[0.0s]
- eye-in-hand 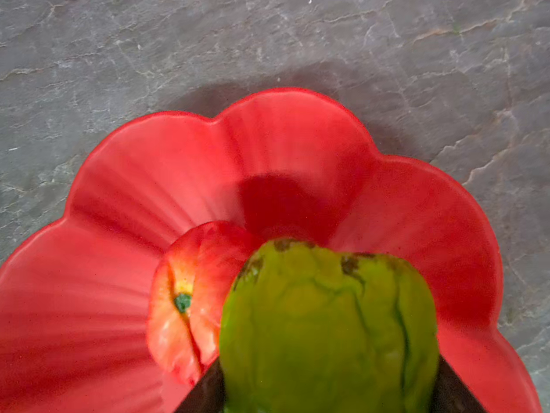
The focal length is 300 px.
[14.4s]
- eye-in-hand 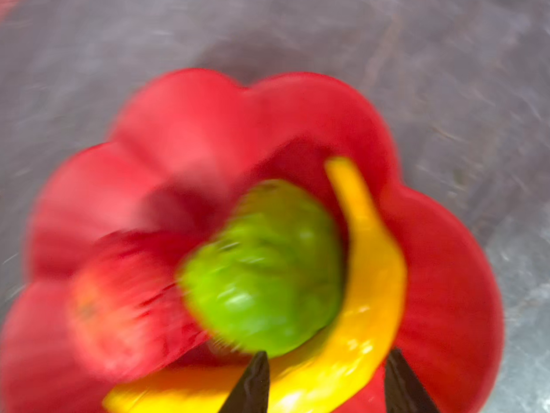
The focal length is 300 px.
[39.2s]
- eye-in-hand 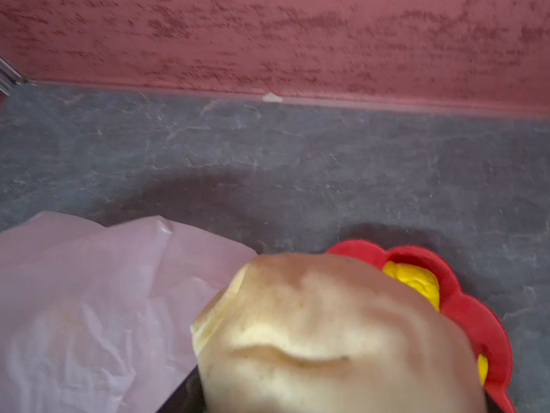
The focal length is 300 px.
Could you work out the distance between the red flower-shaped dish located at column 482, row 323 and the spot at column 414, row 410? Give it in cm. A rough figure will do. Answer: 30 centimetres.
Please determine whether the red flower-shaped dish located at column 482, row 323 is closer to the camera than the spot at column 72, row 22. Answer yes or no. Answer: Yes.
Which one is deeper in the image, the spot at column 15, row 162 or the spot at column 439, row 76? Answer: The spot at column 15, row 162.
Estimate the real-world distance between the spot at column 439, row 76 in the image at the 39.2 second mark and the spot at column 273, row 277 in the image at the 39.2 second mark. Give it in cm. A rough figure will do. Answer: 47 centimetres.
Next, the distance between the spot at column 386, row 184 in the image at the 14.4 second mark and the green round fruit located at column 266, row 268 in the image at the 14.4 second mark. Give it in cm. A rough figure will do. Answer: 6 centimetres.
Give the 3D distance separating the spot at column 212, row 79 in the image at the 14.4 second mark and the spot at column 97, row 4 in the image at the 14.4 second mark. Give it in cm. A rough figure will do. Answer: 20 centimetres.
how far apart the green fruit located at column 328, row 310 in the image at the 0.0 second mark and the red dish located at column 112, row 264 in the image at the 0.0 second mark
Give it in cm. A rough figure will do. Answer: 15 centimetres.
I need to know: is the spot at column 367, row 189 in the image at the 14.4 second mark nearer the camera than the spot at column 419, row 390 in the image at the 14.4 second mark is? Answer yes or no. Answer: No.
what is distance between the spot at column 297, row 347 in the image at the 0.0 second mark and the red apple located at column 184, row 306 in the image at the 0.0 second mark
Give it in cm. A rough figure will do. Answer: 8 centimetres.
